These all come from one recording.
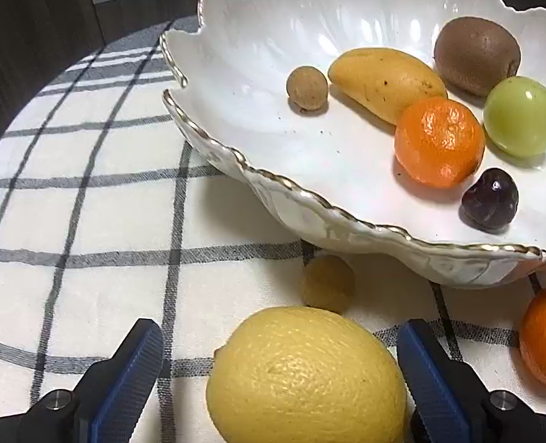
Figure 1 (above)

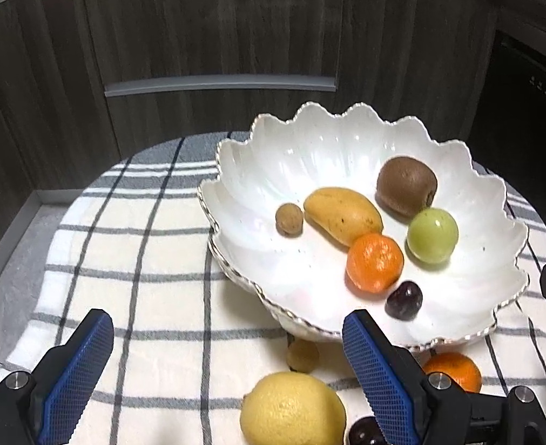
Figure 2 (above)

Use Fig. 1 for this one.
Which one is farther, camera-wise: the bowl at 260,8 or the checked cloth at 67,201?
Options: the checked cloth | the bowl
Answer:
the bowl
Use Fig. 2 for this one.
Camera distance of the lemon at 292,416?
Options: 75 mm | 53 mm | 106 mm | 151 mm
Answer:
151 mm
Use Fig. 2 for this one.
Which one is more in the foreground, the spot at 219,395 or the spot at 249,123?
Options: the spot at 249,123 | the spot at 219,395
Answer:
the spot at 219,395
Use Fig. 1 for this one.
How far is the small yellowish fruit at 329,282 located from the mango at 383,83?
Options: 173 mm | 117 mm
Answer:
117 mm
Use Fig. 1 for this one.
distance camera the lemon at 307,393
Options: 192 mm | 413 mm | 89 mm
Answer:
89 mm
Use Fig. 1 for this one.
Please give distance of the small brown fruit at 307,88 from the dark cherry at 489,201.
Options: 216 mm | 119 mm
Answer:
119 mm
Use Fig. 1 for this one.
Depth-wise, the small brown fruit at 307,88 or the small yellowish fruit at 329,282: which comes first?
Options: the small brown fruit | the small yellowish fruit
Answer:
the small yellowish fruit
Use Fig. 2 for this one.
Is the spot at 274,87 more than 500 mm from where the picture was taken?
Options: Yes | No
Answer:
Yes
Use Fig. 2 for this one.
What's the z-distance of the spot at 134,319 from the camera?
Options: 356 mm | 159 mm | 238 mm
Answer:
238 mm
